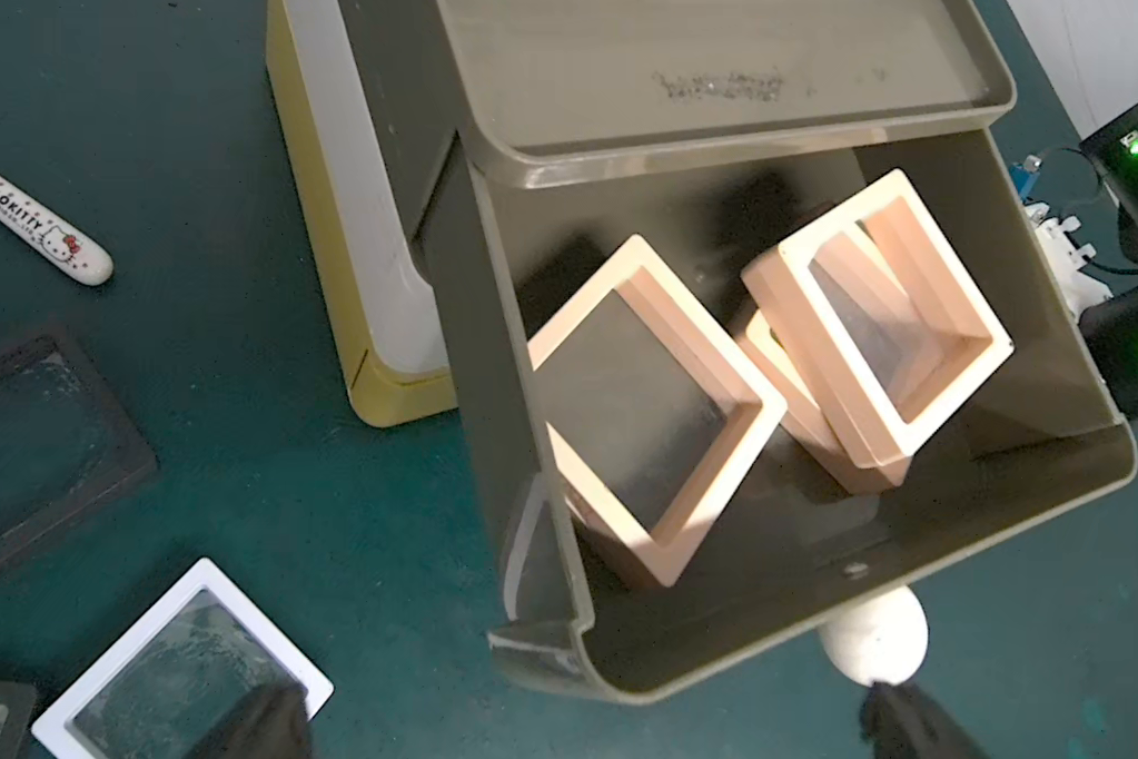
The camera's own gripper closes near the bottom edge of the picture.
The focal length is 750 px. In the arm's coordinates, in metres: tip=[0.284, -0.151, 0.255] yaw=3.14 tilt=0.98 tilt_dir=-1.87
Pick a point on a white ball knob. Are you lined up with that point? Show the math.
White ball knob: pixel (878, 632)
Going straight down, the gripper lands at: (351, 707)
Offset right in the image ≈ 0.109 m
Offset up in the image ≈ 0.017 m
Image right, in the arm's axes = (cos(yaw), sin(yaw)) = (cos(3.14), sin(3.14)) = (-1.000, 0.002)
Image up, in the arm's axes = (-sin(yaw), cos(yaw)) = (-0.002, -1.000)
Move = offset right · image right + offset up · image up = 0.109 · (-1.000, 0.002) + 0.017 · (-0.002, -1.000) = (-0.109, -0.017) m
Target = tip + move = (0.284, -0.151) + (-0.109, -0.017) = (0.175, -0.168) m
Distance to move = √((-0.109)² + (-0.017)²) = 0.110 m
Lined up (within 0.02 m)? 0.110 ≥ 0.02, so no
